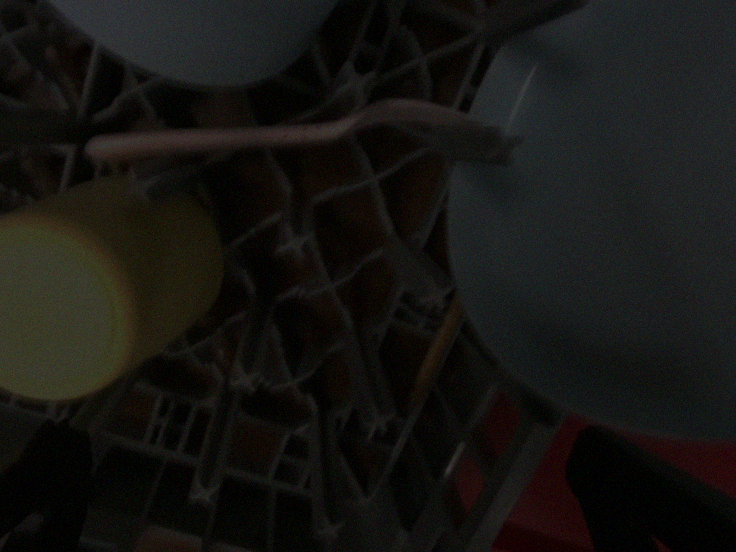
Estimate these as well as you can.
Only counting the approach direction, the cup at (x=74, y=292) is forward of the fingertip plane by 5cm.
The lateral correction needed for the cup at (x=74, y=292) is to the left.
